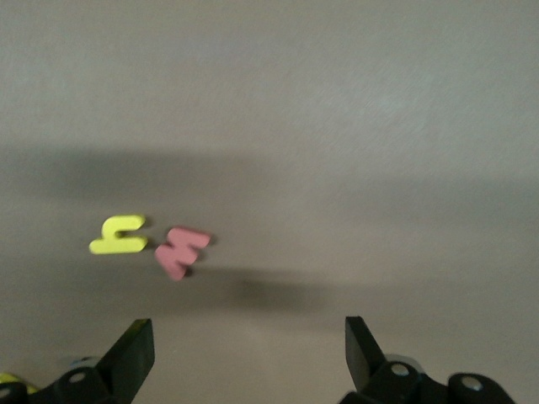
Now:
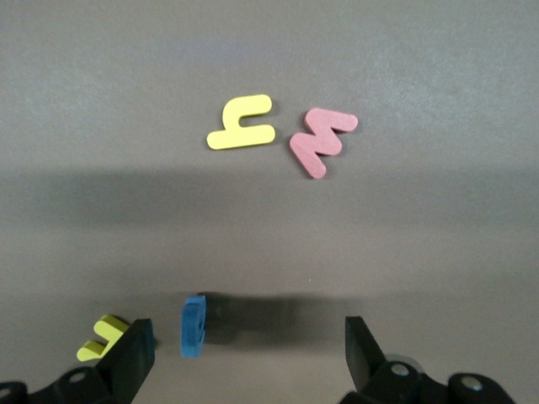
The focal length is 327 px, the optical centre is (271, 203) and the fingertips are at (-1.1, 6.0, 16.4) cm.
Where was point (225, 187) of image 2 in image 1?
[104, 281]
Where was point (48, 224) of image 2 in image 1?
out of view
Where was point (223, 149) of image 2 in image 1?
[102, 254]
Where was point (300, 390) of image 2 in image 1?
out of view
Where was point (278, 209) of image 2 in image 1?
[147, 300]
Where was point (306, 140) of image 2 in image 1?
[167, 251]
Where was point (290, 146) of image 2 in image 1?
[156, 254]
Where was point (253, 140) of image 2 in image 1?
[126, 249]
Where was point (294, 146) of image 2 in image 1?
[158, 256]
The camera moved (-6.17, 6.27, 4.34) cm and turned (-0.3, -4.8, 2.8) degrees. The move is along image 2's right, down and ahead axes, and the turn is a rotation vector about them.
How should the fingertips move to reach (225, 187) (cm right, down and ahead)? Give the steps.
In image 1: (104, 281)
Lens distortion: small
With the camera's turn undone = (104, 281) rotated by (0.3, 4.8, -2.8) degrees = (141, 283)
Parallax in y = 283 - 187 = 96 px
Pixels from centre = 283 - 203 = 80 px
Depth = (focal length * move down - pixels from centre * move ahead) / parallax = (327 * 6.27 - 80 * 4.34) / 96 = (2050.29 - 347.2) / 96 = 1703.09 / 96 = 17.7 cm
Right of the camera = (x - centre x) * depth / focal length = (225 - 271) * 17.7 / 327 = -2.5 cm
Down from the camera = (y - centre y) * depth / focal length = (187 - 203) * 17.7 / 327 = -0.9 cm
From the fingertips = (right, down, depth) - fingertips = (-2.5, -0.9, 17.7) - (-1.1, 6.0, 16.4) = (-1.4, -6.9, 1.3) cm
Between the fingers? no
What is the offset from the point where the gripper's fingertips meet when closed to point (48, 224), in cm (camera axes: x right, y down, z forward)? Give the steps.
In image 1: out of view, so can't triangulate
Depth by eye ~ 17.7 cm
Right of the camera = (x - centre x) * depth / focal length = (48 - 271) * 17.7 / 327 = -12.1 cm
Down from the camera = (y - centre y) * depth / focal length = (224 - 203) * 17.7 / 327 = 1.1 cm
From the fingertips = (right, down, depth) - fingertips = (-12.1, 1.1, 17.7) - (-1.1, 6.0, 16.4) = (-11.0, -4.9, 1.3) cm
Between the fingers? no
